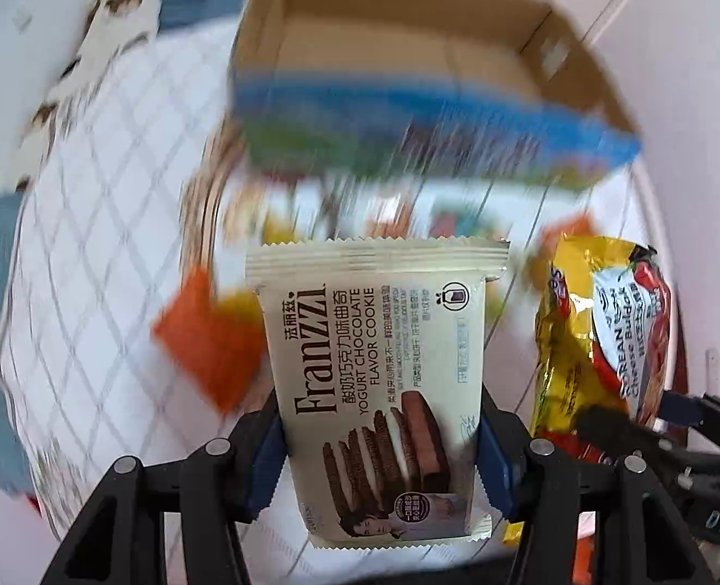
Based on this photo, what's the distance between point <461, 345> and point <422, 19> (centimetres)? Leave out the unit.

42.1

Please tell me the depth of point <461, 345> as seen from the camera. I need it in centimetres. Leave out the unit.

9.1

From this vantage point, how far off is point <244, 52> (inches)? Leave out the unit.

7.9

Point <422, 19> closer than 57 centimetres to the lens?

Yep.

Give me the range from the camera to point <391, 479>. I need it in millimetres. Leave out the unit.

94

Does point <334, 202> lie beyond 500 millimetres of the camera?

Nope.

